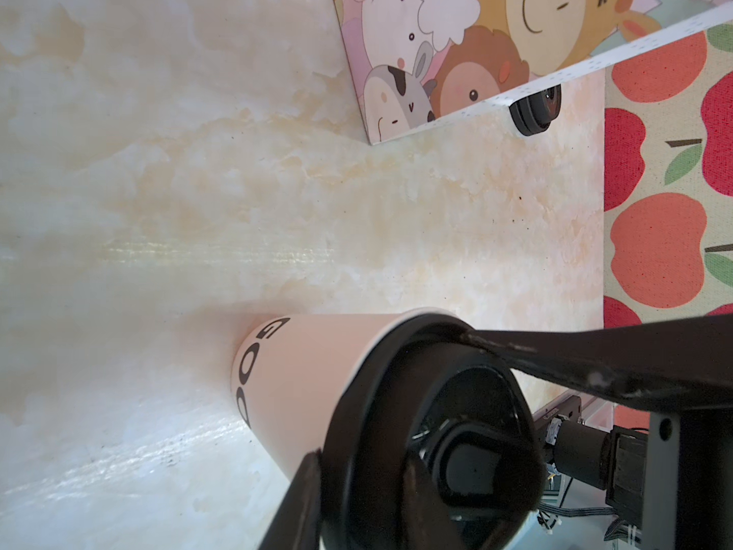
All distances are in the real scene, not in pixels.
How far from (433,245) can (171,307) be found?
20.9 cm

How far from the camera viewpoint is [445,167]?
311 millimetres

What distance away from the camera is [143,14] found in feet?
0.513

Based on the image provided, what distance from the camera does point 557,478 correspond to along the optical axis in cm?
46.5

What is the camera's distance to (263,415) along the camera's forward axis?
14.1 cm

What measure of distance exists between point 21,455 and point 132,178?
0.114 m

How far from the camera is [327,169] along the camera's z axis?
226 millimetres

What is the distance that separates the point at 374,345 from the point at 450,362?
0.076ft

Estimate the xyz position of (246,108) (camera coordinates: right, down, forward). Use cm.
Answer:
(-6.8, -8.7, 18.9)

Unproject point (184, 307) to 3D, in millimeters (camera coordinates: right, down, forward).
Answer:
(-92, 15, 171)

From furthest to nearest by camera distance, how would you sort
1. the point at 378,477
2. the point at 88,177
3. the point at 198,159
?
the point at 198,159, the point at 88,177, the point at 378,477

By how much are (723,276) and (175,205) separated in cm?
77.5

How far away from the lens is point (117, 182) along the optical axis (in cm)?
15.1

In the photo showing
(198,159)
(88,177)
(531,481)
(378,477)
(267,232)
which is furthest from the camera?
(267,232)

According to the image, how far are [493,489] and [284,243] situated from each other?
0.507ft

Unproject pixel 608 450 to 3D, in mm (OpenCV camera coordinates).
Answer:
(280, 190, 405)

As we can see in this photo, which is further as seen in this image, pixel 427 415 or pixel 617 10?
pixel 617 10

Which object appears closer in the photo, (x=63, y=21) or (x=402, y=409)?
(x=402, y=409)

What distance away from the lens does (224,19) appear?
0.181 m

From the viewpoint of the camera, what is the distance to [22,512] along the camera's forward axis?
0.438ft

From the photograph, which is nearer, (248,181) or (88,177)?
(88,177)

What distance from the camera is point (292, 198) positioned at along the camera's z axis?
0.687ft

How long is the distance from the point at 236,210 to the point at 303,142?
2.38 inches
